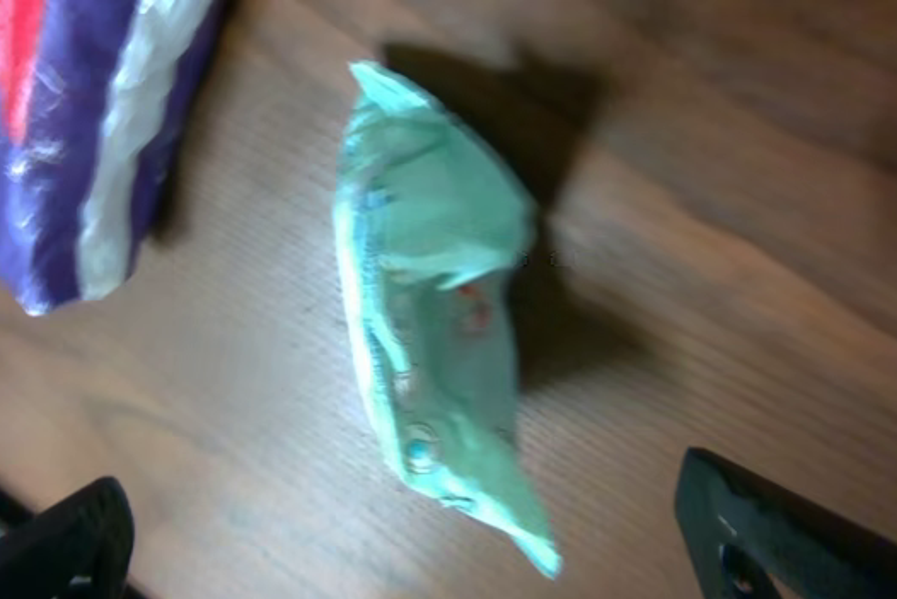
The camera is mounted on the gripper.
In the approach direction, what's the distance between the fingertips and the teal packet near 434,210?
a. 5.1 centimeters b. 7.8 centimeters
a. 5.1 centimeters
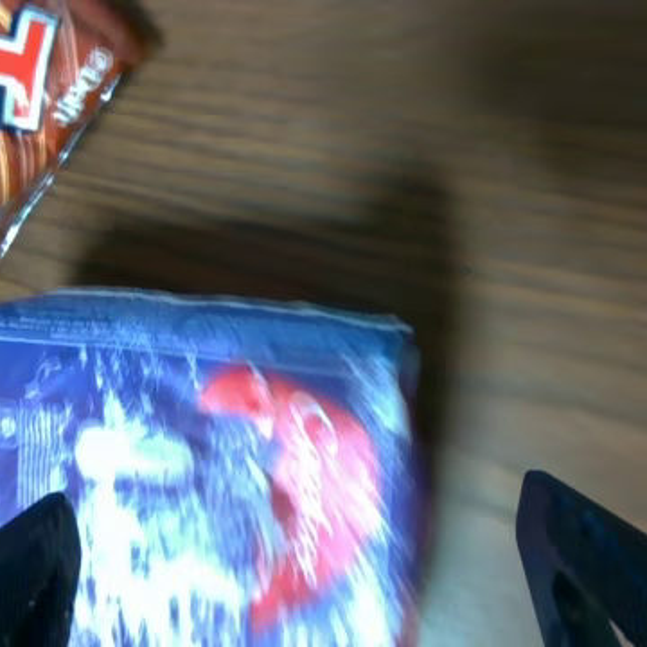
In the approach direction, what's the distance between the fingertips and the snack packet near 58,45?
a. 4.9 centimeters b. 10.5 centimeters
b. 10.5 centimeters
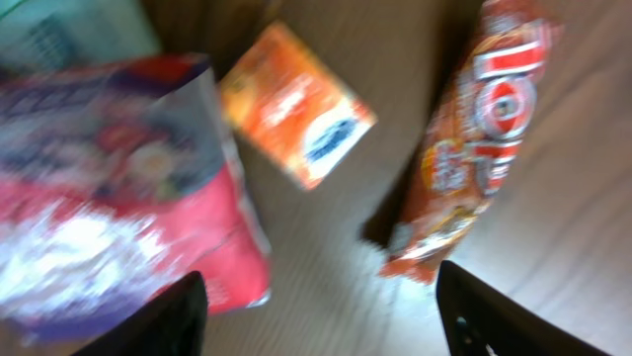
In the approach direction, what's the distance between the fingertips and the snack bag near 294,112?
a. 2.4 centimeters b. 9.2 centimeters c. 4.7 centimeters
b. 9.2 centimeters
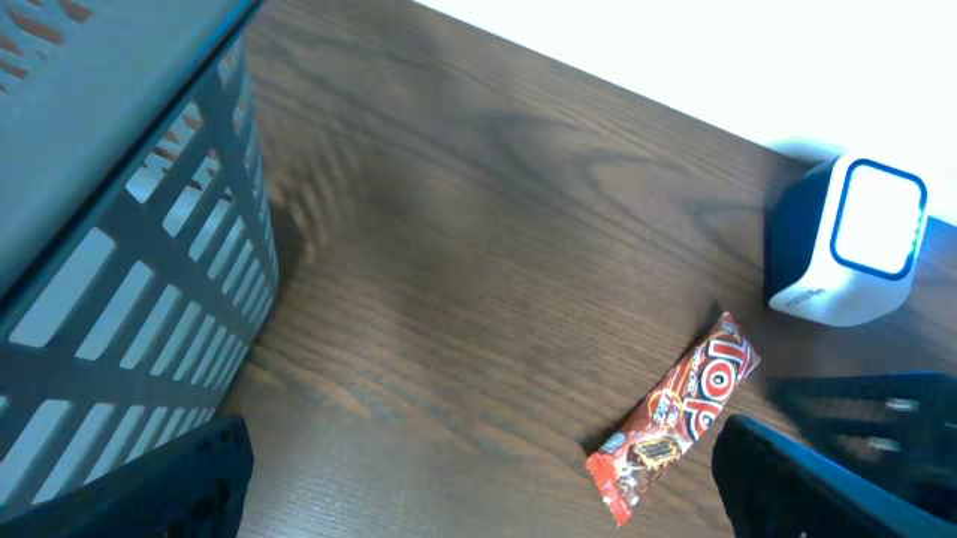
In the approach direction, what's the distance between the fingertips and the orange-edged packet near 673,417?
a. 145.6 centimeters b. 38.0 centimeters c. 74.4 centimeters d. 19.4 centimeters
d. 19.4 centimeters
